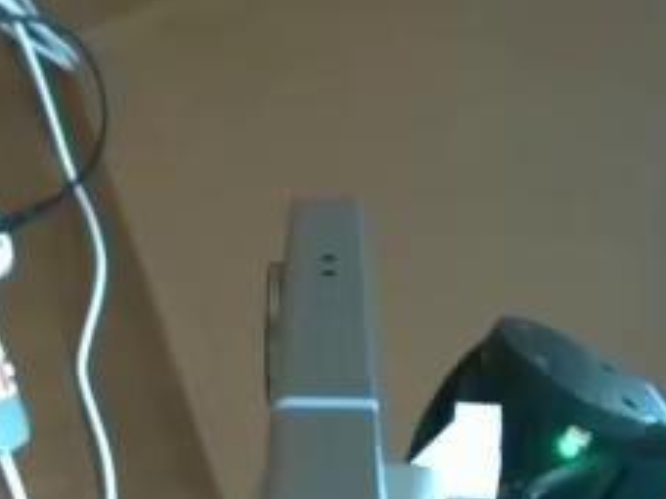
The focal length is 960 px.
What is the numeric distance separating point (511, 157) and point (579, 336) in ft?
0.599

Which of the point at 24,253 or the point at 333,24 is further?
the point at 333,24

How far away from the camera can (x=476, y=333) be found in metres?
0.922

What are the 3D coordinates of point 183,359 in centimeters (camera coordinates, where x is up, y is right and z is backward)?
(-11.4, -15.4, -97.0)

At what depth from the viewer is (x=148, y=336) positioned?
3.028 feet

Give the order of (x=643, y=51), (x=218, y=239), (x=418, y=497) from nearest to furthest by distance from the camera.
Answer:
(x=418, y=497) → (x=643, y=51) → (x=218, y=239)

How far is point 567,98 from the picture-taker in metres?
0.919

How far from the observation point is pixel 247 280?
96.2 cm

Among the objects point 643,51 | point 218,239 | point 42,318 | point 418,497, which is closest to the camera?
point 418,497

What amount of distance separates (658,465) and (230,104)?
0.750 m

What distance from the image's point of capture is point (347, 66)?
0.954 metres

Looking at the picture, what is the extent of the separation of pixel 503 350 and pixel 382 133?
679 mm

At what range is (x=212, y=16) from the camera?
0.978 metres

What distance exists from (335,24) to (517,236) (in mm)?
273

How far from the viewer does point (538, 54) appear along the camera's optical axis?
0.925 m

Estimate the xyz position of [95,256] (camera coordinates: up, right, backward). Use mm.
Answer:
(-8, -211, -847)

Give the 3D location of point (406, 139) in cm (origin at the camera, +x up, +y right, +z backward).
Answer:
(10.5, 7.1, -94.2)

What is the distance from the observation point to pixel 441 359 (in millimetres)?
926

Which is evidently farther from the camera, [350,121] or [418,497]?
[350,121]

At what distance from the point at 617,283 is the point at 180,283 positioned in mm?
430

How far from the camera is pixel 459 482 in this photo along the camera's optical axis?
0.663 ft

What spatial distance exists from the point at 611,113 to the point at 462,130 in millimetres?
140

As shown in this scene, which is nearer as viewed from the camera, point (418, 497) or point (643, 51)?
point (418, 497)
